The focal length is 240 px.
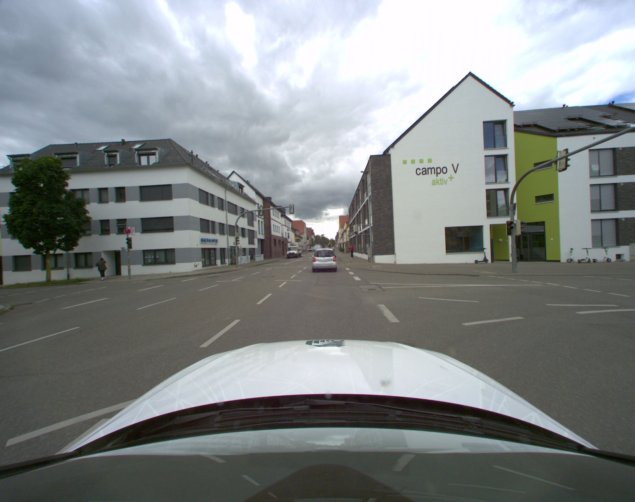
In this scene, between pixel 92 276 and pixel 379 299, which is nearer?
pixel 379 299

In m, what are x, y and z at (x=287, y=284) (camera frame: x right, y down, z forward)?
(-1.46, 1.48, 10.18)

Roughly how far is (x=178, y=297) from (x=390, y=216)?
17280 mm

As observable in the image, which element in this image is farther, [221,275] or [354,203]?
[354,203]

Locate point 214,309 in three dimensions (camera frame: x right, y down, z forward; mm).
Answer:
(-2842, 1553, 6285)

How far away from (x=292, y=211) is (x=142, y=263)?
45.8 feet

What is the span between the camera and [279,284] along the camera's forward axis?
10426 millimetres

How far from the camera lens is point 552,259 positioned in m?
20.5

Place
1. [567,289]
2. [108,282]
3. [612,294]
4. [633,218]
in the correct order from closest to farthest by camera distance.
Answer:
[612,294]
[567,289]
[108,282]
[633,218]

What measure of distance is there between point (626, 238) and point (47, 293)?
4050 centimetres

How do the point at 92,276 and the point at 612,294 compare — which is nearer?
the point at 612,294

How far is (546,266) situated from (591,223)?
8.72 metres

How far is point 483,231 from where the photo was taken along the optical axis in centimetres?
2050

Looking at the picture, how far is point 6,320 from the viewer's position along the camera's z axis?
6849mm

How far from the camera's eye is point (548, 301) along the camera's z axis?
621 cm

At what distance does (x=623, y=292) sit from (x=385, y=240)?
1431cm

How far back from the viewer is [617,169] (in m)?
19.8

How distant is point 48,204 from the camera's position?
56.7 feet

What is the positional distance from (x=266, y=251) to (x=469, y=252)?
3227 cm

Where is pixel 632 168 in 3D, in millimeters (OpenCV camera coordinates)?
(25776, -6641, 19720)

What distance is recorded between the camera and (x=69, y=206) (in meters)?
18.3

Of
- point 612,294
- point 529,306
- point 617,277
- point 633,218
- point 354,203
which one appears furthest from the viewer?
point 354,203

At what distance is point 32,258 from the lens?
2088cm
